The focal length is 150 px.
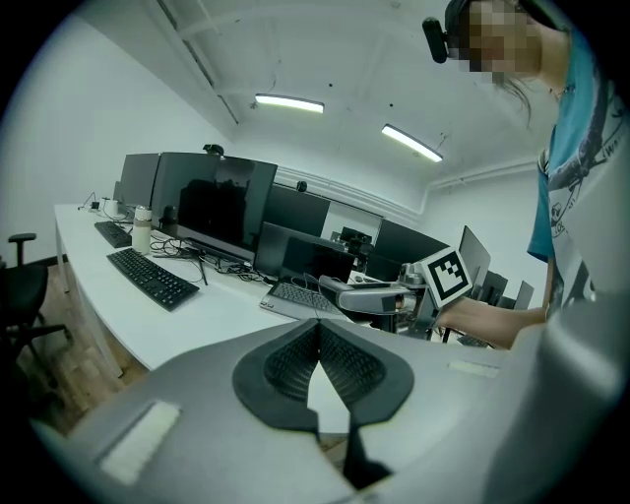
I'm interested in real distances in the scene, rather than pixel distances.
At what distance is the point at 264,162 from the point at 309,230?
1.527ft

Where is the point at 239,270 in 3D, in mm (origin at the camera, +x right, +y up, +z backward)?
(-361, -97, -640)

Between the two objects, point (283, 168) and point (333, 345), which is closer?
point (333, 345)

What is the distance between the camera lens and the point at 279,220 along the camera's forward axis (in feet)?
2.70

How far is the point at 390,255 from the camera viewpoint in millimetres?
849

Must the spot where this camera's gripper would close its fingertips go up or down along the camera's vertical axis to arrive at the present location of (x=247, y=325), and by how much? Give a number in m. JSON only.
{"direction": "down", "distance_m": 0.153}

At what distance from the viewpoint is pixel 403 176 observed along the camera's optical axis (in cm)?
286.9

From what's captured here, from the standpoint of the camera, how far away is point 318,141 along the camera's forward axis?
2.81 metres

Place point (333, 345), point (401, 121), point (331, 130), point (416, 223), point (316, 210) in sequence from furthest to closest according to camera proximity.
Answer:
1. point (416, 223)
2. point (331, 130)
3. point (401, 121)
4. point (316, 210)
5. point (333, 345)

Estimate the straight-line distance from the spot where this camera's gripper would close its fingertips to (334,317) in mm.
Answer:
441

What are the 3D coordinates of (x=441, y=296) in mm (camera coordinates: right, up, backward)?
(157, -60, -151)

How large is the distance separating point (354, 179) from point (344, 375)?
3376 millimetres

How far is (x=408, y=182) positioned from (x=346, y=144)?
5.335 feet

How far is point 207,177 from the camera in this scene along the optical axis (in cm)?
43.9

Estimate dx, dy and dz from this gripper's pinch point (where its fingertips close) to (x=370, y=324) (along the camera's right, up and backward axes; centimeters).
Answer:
(7.0, -5.7, -8.8)

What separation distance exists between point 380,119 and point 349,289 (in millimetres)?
3154

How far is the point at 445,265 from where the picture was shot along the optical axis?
158 mm

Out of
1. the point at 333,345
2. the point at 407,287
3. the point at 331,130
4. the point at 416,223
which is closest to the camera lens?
the point at 333,345

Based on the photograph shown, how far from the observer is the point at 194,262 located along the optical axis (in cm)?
55.5

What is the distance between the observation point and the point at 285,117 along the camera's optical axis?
2569mm

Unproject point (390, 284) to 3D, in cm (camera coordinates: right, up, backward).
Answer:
(11.9, -5.9, -22.6)

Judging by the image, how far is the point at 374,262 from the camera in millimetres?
868

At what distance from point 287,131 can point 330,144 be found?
1.01 m

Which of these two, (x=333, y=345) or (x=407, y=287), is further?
(x=407, y=287)

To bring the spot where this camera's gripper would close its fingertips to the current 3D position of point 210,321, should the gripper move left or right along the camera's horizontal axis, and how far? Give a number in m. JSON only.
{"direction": "left", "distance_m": 0.286}

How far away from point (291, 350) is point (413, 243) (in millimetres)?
974

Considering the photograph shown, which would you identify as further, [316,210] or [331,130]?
[331,130]
